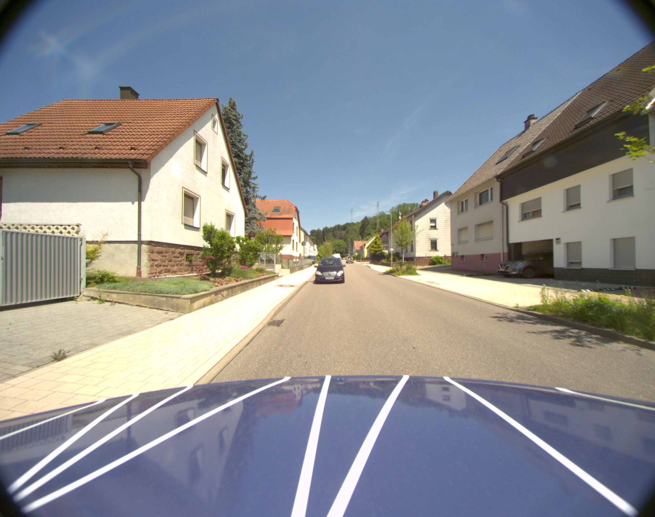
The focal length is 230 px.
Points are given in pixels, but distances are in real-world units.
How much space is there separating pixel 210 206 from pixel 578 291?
53.7 ft

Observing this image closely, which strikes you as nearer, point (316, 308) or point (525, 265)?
point (316, 308)

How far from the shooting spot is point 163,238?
8.25 m

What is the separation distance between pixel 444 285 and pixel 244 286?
9.84 m

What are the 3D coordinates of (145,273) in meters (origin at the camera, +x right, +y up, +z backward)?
(-6.05, -0.41, -7.59)

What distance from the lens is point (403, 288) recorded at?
1196cm

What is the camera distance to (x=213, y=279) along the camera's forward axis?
33.0 ft

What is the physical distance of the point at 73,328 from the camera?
4431 mm

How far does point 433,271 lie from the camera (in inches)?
862

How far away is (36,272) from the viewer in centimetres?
479

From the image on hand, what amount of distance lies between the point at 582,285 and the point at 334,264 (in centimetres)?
1235

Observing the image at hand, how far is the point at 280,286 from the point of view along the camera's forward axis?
1240 cm

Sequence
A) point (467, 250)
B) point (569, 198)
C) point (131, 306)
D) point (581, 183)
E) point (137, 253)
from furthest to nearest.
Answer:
1. point (467, 250)
2. point (569, 198)
3. point (581, 183)
4. point (137, 253)
5. point (131, 306)

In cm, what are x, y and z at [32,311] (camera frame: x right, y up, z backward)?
(-634, -108, -493)

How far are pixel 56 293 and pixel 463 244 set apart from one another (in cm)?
2426

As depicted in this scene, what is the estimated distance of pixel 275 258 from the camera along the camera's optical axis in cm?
1959

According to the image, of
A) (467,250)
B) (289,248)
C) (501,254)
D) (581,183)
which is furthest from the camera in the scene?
(289,248)

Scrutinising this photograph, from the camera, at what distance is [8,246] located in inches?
171

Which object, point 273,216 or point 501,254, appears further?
point 273,216

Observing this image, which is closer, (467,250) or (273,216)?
(467,250)

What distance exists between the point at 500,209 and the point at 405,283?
916 centimetres

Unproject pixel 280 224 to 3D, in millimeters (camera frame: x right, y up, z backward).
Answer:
(-7334, 5565, -35259)

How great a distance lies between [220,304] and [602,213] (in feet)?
52.9
